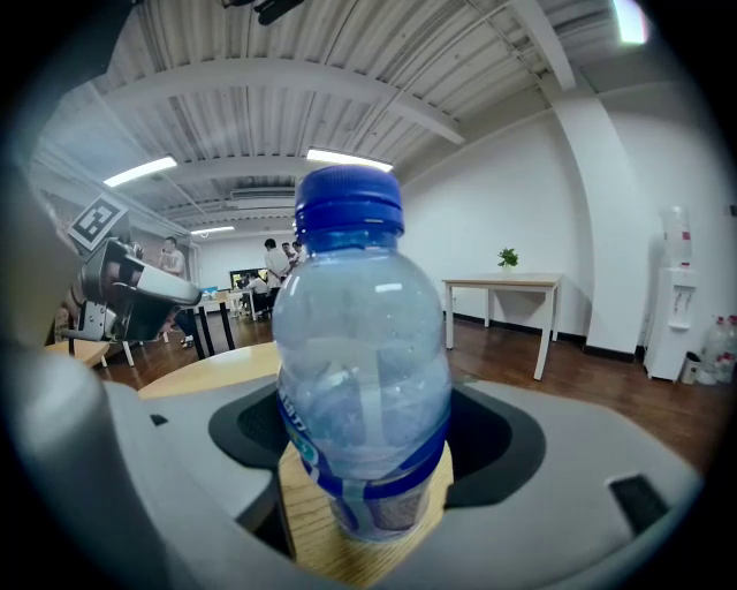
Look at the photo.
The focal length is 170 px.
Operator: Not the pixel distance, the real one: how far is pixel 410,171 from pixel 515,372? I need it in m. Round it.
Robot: around 3.5 m
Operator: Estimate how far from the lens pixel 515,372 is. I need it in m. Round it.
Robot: around 1.1 m
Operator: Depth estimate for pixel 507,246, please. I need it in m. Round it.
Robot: around 1.8 m
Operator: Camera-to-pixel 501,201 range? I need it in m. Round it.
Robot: around 1.7 m
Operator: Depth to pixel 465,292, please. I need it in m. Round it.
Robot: around 2.5 m
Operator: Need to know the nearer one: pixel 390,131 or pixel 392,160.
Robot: pixel 390,131
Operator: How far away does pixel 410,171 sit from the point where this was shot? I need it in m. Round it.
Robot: around 2.9 m
